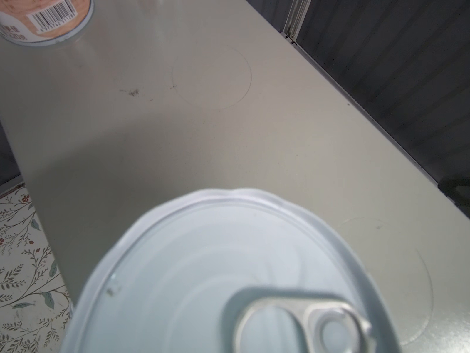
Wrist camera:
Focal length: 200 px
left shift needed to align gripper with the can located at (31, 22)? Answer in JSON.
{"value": true}
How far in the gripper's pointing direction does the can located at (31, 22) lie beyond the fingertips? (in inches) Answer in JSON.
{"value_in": 4.2}
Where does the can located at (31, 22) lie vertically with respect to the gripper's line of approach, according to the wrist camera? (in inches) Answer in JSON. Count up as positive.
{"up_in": 4.5}
